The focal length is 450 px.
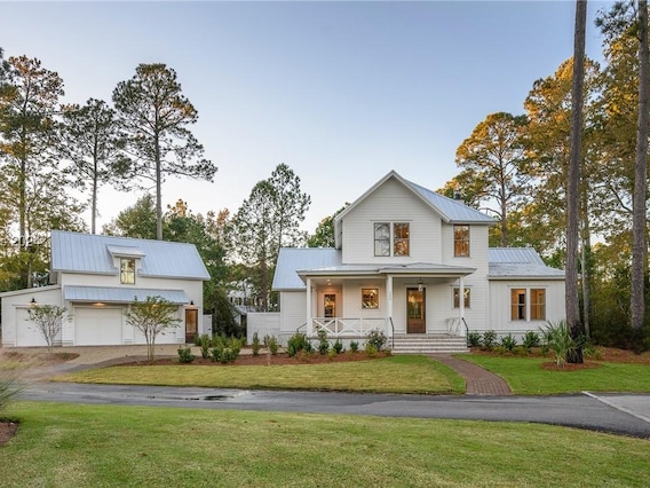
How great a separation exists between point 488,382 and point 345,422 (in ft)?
24.7

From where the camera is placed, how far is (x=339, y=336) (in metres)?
21.4

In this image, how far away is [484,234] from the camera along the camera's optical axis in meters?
24.6

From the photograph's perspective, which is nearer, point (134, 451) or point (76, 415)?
point (134, 451)

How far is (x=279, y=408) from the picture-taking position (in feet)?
33.0

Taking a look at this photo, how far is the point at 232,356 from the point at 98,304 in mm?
12013

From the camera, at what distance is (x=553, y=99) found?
94.2 ft

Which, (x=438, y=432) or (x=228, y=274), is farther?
(x=228, y=274)

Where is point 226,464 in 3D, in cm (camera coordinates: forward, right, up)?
(483, -107, -238)

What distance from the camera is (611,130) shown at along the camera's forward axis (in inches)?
917

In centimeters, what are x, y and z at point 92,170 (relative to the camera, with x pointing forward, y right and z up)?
(3395, -1778, 563)

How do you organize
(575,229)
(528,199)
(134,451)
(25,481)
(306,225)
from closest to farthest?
1. (25,481)
2. (134,451)
3. (575,229)
4. (528,199)
5. (306,225)

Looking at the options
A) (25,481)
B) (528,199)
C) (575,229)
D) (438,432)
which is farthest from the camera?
(528,199)

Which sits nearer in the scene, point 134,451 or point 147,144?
point 134,451

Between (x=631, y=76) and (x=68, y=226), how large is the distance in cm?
3750

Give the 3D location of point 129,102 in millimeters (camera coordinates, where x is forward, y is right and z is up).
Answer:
(33465, -14669, 10613)

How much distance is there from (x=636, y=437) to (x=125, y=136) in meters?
35.5

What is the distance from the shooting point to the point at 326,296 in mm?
25035

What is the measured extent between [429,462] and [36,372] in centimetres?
553

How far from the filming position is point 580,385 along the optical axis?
41.8ft

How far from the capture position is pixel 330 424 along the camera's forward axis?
724 centimetres

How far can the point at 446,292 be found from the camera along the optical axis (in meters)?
24.0

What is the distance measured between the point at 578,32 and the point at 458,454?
16.4 meters
